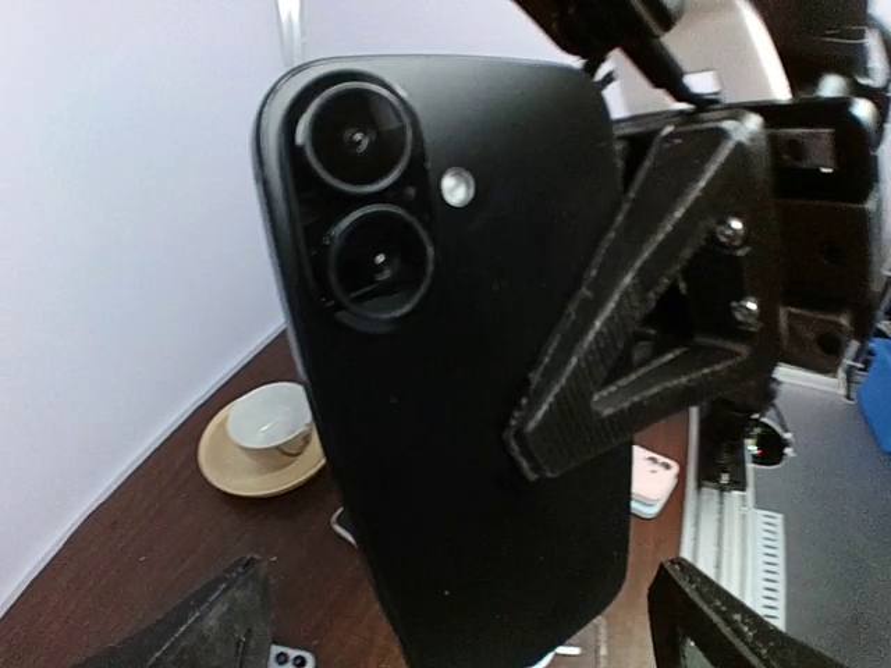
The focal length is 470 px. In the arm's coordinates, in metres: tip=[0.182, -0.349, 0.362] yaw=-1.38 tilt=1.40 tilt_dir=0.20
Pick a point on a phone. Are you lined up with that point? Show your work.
Phone: at (458, 388)
Spot straight below the gripper: (463, 592)
Error right in the image ≈ 0.002 m
Error up in the image ≈ 0.014 m
Image right, in the arm's axes = (cos(yaw), sin(yaw)) = (cos(-1.38), sin(-1.38)) = (0.190, -0.982)
Image up, in the arm's axes = (-sin(yaw), cos(yaw)) = (0.982, 0.190)
Move = error right * image right + error up * image up = 0.002 * (0.190, -0.982) + 0.014 * (0.982, 0.190) = (0.014, 0.001) m
Goal = tip + move = (0.182, -0.349) + (0.014, 0.001) = (0.196, -0.348) m
Distance to move = sqrt(0.014^2 + 0.001^2) = 0.014 m
Lined up (within 0.02 m)? 0.014 < 0.02, so yes
